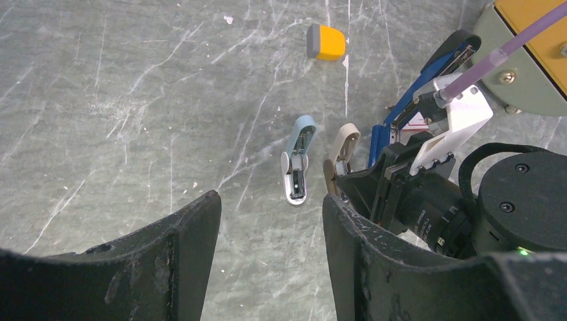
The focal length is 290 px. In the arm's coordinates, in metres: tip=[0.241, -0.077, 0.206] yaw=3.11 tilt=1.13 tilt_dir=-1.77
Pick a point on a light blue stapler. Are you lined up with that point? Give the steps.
Light blue stapler: pixel (297, 160)
Where the gripper would land if lowered vertically: (219, 211)
Error right in the picture ~ 0.088 m
Error up in the picture ~ 0.063 m
Picture right, in the arm's axes = (cos(yaw), sin(yaw)) = (cos(3.11), sin(3.11)) = (-1.000, 0.032)
Picture up, in the arm's axes = (-sin(yaw), cos(yaw)) = (-0.032, -1.000)
Move = error right * picture right + error up * picture up = 0.088 * (-1.000, 0.032) + 0.063 * (-0.032, -1.000) = (-0.090, -0.060) m
Target = tip + move = (0.241, -0.077) + (-0.090, -0.060) = (0.151, -0.137) m
Length of the move = sqrt((-0.090)**2 + (-0.060)**2) = 0.108 m
Lined up (within 0.02 m)? 0.108 >= 0.02, so no
